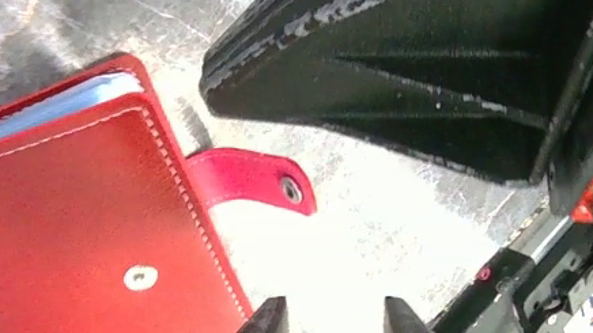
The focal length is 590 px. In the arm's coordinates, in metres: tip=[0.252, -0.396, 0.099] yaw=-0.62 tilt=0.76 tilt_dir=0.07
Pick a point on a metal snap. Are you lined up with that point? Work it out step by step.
Metal snap: pixel (139, 275)
Spot straight below the gripper: (192, 207)
Error right in the image ≈ -0.031 m
Error up in the image ≈ -0.005 m
Image right, in the arm's axes = (cos(yaw), sin(yaw)) = (cos(-0.62), sin(-0.62)) = (0.814, -0.581)
Image up, in the arm's axes = (-sin(yaw), cos(yaw)) = (0.581, 0.814)
Move = error right × image right + error up × image up = -0.031 × (0.814, -0.581) + (-0.005) × (0.581, 0.814) = (-0.028, 0.014) m
New position = tip + move = (0.252, -0.396) + (-0.028, 0.014) = (0.224, -0.382) m
Length of the move = √((-0.028)² + 0.014²) = 0.031 m
Lined up (within 0.02 m)? 0.031 ≥ 0.02, so no
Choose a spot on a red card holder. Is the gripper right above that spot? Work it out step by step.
Red card holder: pixel (55, 218)
Spot straight below the gripper: (192, 207)
Error right in the image ≈ -0.050 m
Error up in the image ≈ 0.018 m
Image right, in the arm's axes = (cos(yaw), sin(yaw)) = (cos(-0.62), sin(-0.62)) = (0.814, -0.581)
Image up, in the arm's axes = (-sin(yaw), cos(yaw)) = (0.581, 0.814)
Move = error right × image right + error up × image up = -0.050 × (0.814, -0.581) + 0.018 × (0.581, 0.814) = (-0.030, 0.044) m
New position = tip + move = (0.252, -0.396) + (-0.030, 0.044) = (0.222, -0.352) m
Length of the move = √((-0.030)² + 0.044²) = 0.053 m
Lined up (within 0.02 m)? 0.053 ≥ 0.02, so no
